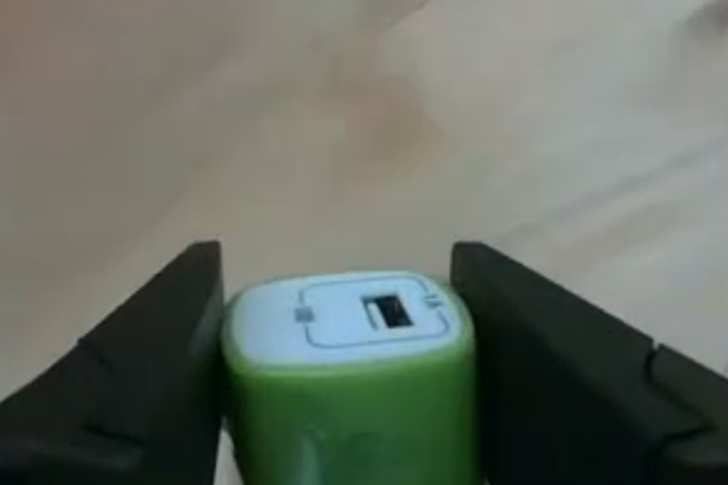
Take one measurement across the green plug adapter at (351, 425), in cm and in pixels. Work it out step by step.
Physical span ≈ 2.6 cm
Edges: (232, 433), (475, 417)
Span in pixels = √((475 − 232)² + (433 − 417)²) = 244 px
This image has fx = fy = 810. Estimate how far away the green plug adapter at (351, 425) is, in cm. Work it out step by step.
Depth = focal length × physical span / span in pixels = 810 × 2.6 / 244 = 8.6 cm
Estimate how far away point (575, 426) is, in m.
0.070
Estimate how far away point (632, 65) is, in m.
0.171
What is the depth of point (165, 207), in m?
0.166
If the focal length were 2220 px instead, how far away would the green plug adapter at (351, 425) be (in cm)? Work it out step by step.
Depth = focal length × physical span / span in pixels = 2220 × 2.6 / 244 = 23.7 cm
